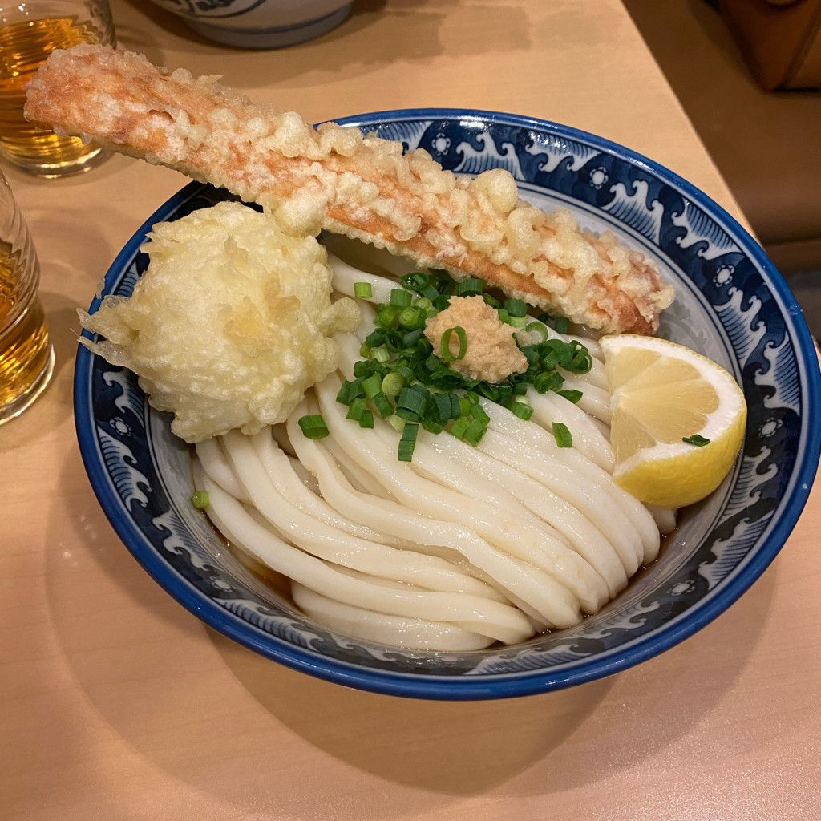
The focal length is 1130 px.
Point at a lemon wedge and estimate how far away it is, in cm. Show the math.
Position in the image: (671, 419)
Edges: (645, 337), (697, 500)
Size in pixels = sqrt((697 - 645)**2 + (500 - 337)**2) = 171 px
Real size ~ 4.7 cm
Depth = focal length * real size / size in pixels = 1130 * 4.7 / 171 = 31.1 cm
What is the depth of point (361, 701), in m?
0.302
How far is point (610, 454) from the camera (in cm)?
32.6
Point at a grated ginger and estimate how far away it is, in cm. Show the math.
Position in the image: (480, 340)
Edges: (442, 310), (519, 373)
Size in pixels = sqrt((519 - 442)**2 + (373 - 310)**2) = 99 px
Real size ~ 2.7 cm
Depth = focal length * real size / size in pixels = 1130 * 2.7 / 99 = 30.8 cm
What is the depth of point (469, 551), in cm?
30.1
